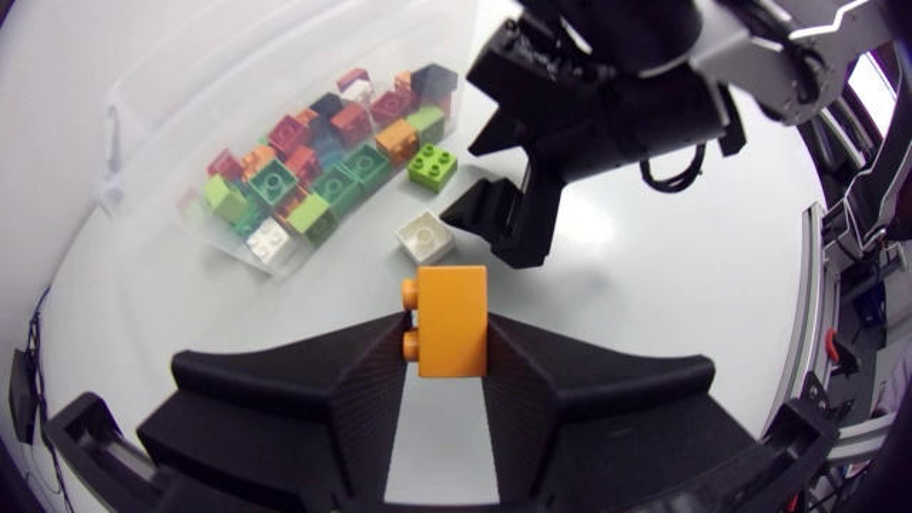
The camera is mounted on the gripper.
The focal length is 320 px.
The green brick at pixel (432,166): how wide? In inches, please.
Maybe 1.4 inches.
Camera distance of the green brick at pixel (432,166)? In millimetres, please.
Approximately 264 millimetres.
